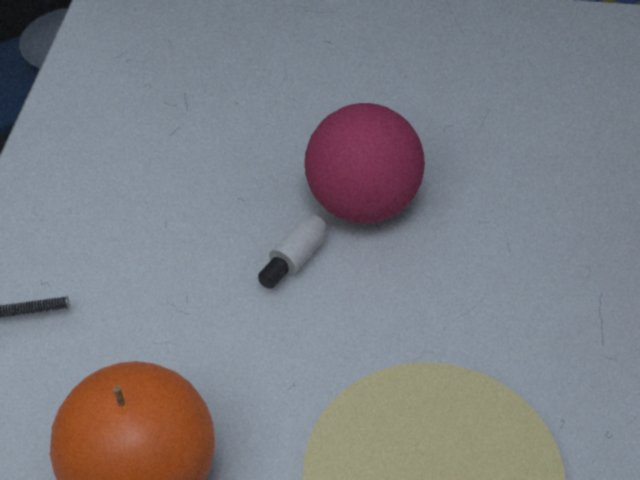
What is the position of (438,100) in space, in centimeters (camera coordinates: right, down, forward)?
(6.4, -7.5, 55.4)

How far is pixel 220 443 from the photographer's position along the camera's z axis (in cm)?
42.2

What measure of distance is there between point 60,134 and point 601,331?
0.292 metres

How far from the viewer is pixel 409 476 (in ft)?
1.334

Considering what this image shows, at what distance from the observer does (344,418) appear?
424 mm

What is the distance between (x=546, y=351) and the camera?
44.9 cm

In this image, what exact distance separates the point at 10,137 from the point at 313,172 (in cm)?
17.6

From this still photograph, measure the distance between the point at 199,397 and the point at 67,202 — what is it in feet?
0.539

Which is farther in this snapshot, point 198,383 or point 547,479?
point 198,383

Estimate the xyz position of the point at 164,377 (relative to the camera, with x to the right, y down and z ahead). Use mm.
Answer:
(-58, 51, 382)

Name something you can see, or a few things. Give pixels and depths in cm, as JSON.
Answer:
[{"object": "plug", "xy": [293, 250], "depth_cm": 46.9}]

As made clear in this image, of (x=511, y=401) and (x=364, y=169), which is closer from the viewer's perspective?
(x=511, y=401)

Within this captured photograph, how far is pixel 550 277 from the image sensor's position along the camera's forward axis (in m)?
0.475

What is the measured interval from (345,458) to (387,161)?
0.435 feet

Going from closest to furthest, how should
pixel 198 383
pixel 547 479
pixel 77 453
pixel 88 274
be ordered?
pixel 77 453 → pixel 547 479 → pixel 198 383 → pixel 88 274

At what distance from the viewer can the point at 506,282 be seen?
473 millimetres

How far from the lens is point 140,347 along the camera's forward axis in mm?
453

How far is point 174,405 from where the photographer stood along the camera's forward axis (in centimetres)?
37.3
